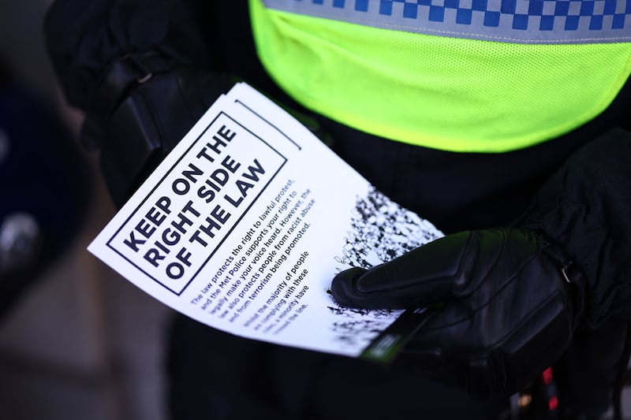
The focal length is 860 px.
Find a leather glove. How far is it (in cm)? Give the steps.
Position in the image: (478, 306)
Endpoints: (331, 290), (580, 316)
Size in the image = √((580 - 331)² + (316 - 290)²) = 250 px
Physical size ≈ 16.0 cm
Depth = focal length × physical size / size in the image = 860 × 16.0 / 250 = 55.0 cm
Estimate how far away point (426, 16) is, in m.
0.520
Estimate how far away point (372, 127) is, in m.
0.581
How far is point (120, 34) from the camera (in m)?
0.615
